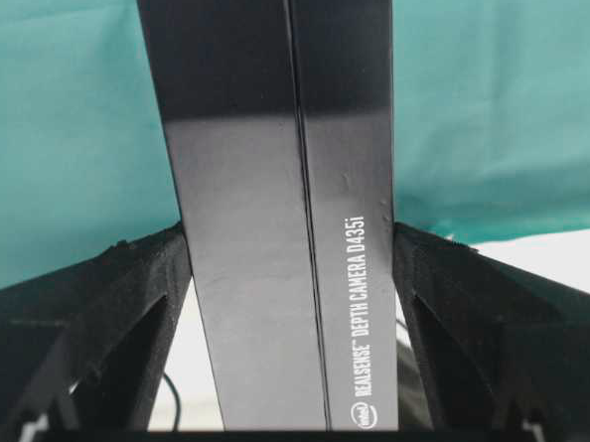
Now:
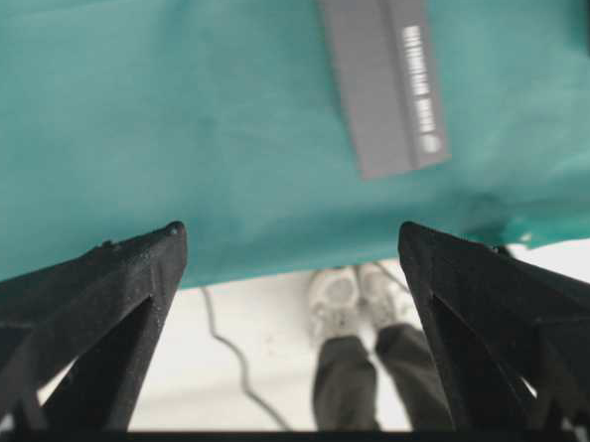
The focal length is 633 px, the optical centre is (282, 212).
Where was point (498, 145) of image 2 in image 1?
[421, 151]
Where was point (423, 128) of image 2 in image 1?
hidden
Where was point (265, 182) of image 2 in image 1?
hidden
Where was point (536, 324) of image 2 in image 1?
on the gripper
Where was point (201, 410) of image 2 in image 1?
hidden
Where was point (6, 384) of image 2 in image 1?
on the gripper
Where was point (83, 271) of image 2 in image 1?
on the gripper
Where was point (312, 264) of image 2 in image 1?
hidden
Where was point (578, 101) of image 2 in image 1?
[496, 112]
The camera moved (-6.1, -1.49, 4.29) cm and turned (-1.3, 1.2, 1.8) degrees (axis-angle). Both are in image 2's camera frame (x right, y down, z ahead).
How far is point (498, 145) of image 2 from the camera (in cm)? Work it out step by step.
Match in image 1: (421, 151)
Lens distortion: small
Without the rotation = (421, 151) rotated by (1.3, -1.2, -1.8) degrees = (405, 133)
Shift in x = 405 - 498 = -93 px
Pixels from centre = 405 - 282 = 123 px
Depth = (focal length · move right - pixels from centre · move ahead) / shift = (633 · (-6.1) - 123 · 4.29) / (-93) = (-3861.3 - 527.67) / (-93) = -4388.97 / (-93) = 47.2 cm
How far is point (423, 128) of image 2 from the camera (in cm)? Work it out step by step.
Match in image 1: hidden, so can't triangulate
Depth ≈ 35.4 cm
